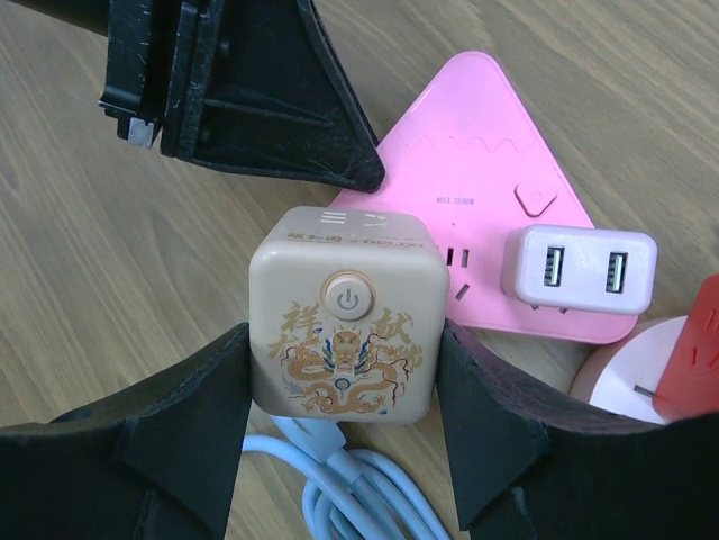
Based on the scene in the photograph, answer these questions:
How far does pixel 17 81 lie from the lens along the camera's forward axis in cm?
30.4

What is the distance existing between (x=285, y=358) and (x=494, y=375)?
0.060 meters

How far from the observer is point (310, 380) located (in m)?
0.128

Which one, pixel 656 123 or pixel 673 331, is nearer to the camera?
pixel 673 331

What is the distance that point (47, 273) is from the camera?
269mm

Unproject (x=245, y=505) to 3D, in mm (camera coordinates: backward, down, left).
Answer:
(-219, 116, 58)

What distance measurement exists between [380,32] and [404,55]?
0.073ft

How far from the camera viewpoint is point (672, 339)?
0.167m

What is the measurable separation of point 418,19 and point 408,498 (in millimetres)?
249

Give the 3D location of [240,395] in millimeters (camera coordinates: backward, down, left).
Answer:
(-128, 35, 35)

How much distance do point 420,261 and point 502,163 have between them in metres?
0.080

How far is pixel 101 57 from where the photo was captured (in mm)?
293

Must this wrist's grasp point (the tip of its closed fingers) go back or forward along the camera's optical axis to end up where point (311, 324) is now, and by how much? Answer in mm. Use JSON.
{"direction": "back", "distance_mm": 24}

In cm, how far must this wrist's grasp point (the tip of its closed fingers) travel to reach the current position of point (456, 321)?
5.5

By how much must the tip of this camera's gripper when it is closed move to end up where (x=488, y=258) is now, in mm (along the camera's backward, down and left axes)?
(-28, -25, -56)

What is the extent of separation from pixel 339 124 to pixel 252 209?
0.332 feet

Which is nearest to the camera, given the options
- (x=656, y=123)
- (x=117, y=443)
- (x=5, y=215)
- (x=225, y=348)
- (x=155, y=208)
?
(x=117, y=443)

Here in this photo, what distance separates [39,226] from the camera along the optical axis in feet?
0.909

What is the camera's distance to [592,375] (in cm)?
17.7

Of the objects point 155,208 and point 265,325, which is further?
point 155,208

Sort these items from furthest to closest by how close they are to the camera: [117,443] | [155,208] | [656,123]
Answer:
1. [155,208]
2. [656,123]
3. [117,443]

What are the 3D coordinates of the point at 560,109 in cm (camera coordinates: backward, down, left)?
(-22.4, -8.3, -10.1)

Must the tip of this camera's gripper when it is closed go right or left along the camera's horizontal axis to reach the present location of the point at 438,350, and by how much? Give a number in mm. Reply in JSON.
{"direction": "right", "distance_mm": 28}

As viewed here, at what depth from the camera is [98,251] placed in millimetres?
265

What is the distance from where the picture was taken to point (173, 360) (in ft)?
0.793

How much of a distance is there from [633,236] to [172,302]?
0.731ft

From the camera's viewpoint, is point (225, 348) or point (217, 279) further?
point (217, 279)
